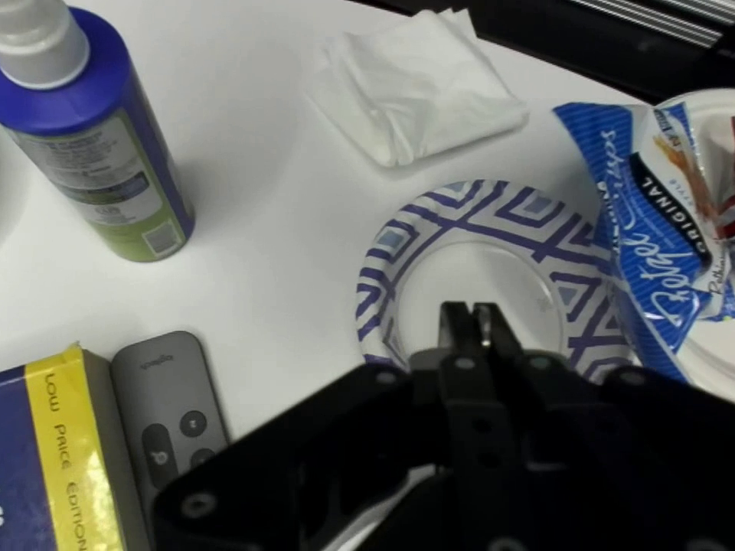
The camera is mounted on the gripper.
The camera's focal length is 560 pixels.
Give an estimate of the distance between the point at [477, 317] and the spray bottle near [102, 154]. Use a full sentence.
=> The straight-line distance between the point at [477, 317] and the spray bottle near [102, 154] is 148mm.
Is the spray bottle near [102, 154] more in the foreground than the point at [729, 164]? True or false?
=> true
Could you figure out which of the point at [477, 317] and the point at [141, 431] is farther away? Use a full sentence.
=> Between the point at [477, 317] and the point at [141, 431], the one lying at greater depth is the point at [141, 431].
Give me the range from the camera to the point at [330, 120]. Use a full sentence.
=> Relative to the camera, the point at [330, 120] sits at a depth of 352mm.
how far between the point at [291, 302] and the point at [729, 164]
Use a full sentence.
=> The distance of the point at [291, 302] from the point at [729, 164] is about 300mm.
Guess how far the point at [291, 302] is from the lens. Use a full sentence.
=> The estimated depth of the point at [291, 302] from the camera is 314mm.
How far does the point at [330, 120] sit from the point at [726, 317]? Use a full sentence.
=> Between the point at [726, 317] and the point at [330, 120], the distance is 270mm.
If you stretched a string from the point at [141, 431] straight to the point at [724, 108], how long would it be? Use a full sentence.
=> The point at [141, 431] and the point at [724, 108] sit about 404mm from each other.
